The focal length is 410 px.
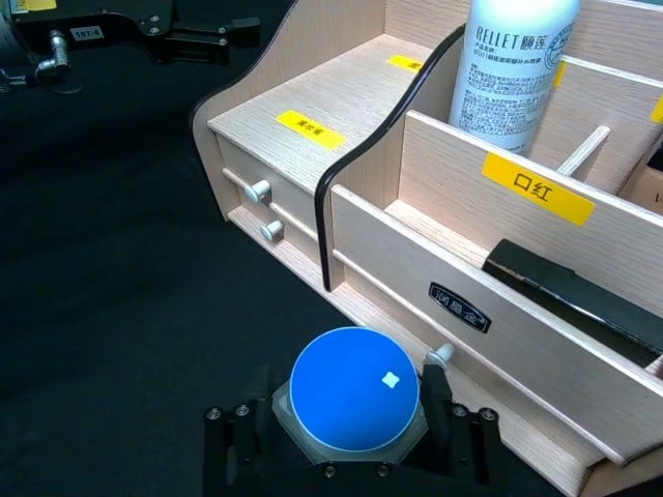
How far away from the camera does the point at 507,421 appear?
20.2 centimetres

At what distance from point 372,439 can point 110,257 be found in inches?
9.39

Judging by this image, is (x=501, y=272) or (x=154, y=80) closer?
(x=501, y=272)

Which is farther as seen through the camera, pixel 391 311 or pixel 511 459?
pixel 391 311

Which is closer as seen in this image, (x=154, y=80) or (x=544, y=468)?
(x=544, y=468)

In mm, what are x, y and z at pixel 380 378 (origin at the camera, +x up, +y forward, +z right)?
(-54, 170, 22)

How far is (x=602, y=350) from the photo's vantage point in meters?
0.14

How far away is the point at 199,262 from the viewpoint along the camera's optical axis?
0.29 meters

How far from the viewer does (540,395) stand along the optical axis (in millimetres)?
169

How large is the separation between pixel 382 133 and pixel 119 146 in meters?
0.30

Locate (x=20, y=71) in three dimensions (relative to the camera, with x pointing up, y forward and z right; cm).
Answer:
(13.0, 29.7, -22.6)

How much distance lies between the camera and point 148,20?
259 millimetres

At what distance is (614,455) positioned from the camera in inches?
6.12

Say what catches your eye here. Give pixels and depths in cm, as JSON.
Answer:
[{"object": "bright blue lid", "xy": [354, 388], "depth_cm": 16.8}, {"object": "white bottle", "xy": [518, 61], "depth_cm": 17.1}]

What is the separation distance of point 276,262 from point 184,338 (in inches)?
3.04

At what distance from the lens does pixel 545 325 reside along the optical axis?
145 millimetres

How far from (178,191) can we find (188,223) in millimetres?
43

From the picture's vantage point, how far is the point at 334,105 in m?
0.26
